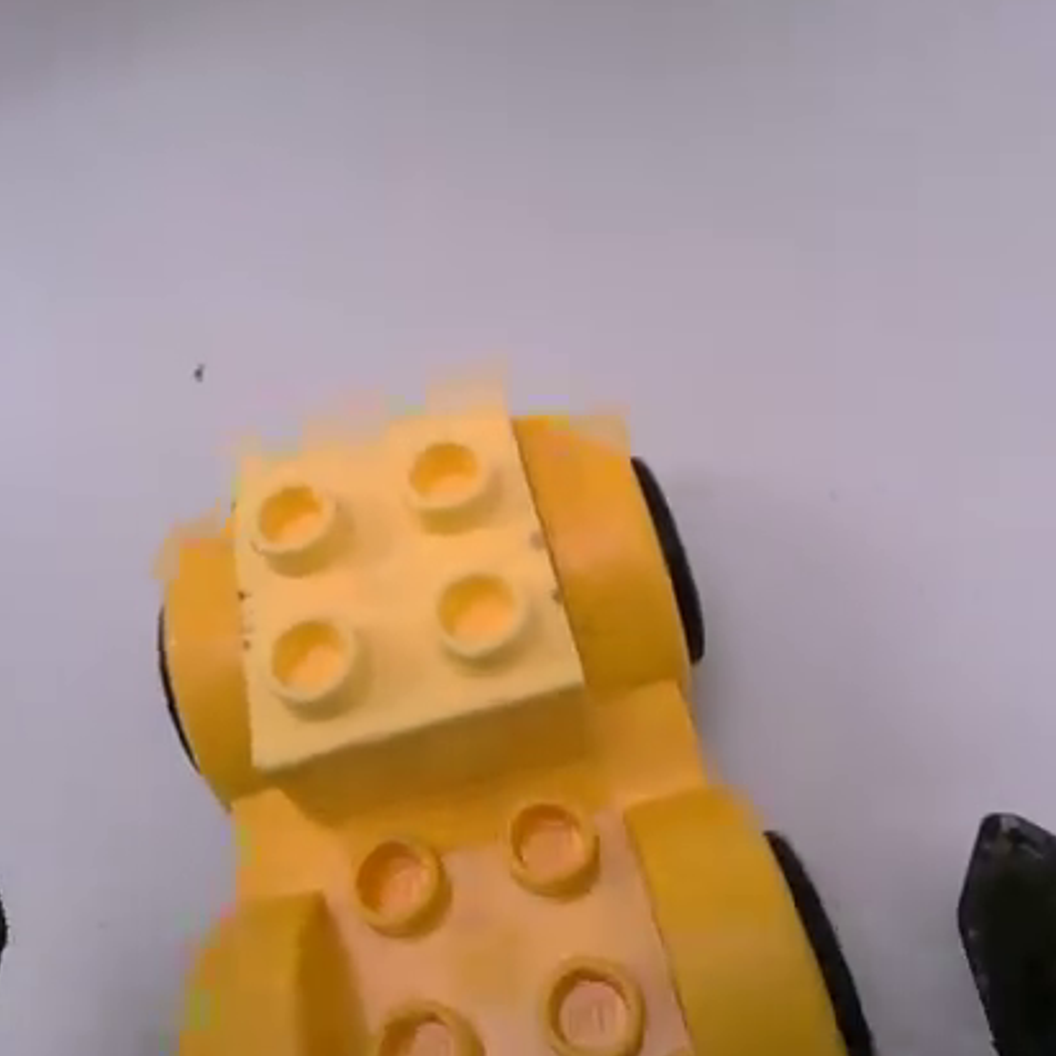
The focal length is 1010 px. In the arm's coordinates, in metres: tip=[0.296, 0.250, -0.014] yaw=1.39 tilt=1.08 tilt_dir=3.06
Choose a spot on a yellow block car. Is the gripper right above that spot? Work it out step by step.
Yellow block car: at (419, 713)
Where the gripper would land: (480, 882)
Error right in the picture ≈ -0.003 m
Error up in the picture ≈ 0.011 m
Picture right, in the arm's axes = (cos(yaw), sin(yaw)) = (cos(1.39), sin(1.39)) = (0.180, 0.984)
Picture up, in the arm's axes = (-sin(yaw), cos(yaw)) = (-0.984, 0.180)
Move = error right × picture right + error up × picture up = -0.003 × (0.180, 0.984) + 0.011 × (-0.984, 0.180) = (-0.011, -0.001) m
Target = tip + move = (0.296, 0.250) + (-0.011, -0.001) = (0.285, 0.249) m
Distance to move = √((-0.011)² + (-0.001)²) = 0.011 m
Lined up (within 0.02 m)? 0.011 < 0.02, so yes
